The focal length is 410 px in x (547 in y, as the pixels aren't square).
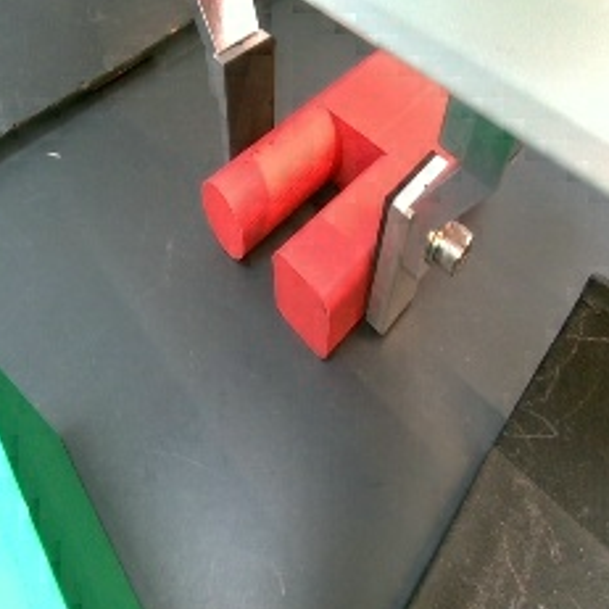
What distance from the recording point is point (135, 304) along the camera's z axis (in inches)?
5.59

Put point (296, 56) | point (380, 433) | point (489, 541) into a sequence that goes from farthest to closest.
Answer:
point (296, 56), point (380, 433), point (489, 541)

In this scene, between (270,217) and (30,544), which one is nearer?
(30,544)

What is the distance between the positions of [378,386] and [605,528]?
0.06 meters

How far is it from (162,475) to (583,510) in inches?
4.28

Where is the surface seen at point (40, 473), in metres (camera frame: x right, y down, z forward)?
(-0.052, 0.025, 0.078)

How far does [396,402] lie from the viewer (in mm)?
125

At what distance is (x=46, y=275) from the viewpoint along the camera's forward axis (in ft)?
0.48

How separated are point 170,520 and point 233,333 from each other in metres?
0.05

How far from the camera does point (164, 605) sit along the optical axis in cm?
9.9

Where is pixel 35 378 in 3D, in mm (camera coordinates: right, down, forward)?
(-87, 18, 128)

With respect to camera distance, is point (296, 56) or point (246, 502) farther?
point (296, 56)

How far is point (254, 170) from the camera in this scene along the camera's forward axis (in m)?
0.16

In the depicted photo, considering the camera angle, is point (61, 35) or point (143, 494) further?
point (61, 35)

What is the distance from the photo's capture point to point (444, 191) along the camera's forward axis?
0.12 metres

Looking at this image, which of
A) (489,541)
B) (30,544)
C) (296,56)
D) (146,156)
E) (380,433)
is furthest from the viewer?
(296,56)

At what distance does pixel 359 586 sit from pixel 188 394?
0.209 ft

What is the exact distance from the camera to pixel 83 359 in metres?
0.13

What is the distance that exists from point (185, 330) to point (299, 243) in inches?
1.73

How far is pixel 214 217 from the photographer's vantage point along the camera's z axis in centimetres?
14.9

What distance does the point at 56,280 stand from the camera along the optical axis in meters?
0.15

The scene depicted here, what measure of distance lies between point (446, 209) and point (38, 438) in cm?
11.3

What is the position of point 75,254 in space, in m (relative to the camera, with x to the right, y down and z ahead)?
(-0.088, -0.014, 0.153)
